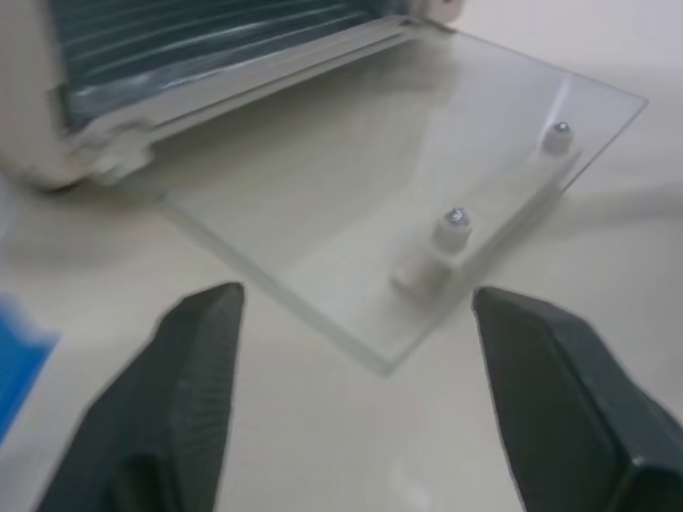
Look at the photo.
Given the spot at pixel (213, 507) and the spot at pixel (29, 33), the farther one from the lens is the spot at pixel (29, 33).
Given the spot at pixel (490, 357) and the spot at pixel (310, 315), the farther one from the lens is the spot at pixel (310, 315).
The spot at pixel (490, 357) and the spot at pixel (310, 315) sit about 10 centimetres from each other.
Going straight from the spot at pixel (213, 507) to the spot at pixel (261, 275) covers 13 centimetres.
The distance from the camera to the spot at pixel (399, 266) is 21 centimetres.
The estimated depth of the spot at pixel (261, 275) from the camera is 20 centimetres.
From where the picture was taken, the spot at pixel (463, 273) is about 21 centimetres away.
